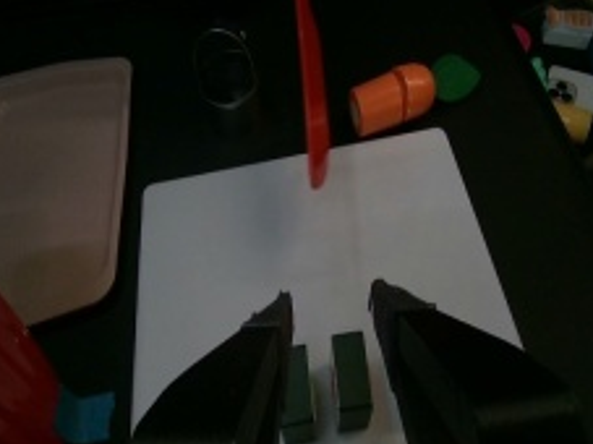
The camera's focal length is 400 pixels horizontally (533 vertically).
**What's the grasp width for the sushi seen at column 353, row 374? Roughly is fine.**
20 millimeters.

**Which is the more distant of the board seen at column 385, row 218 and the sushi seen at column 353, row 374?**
The board.

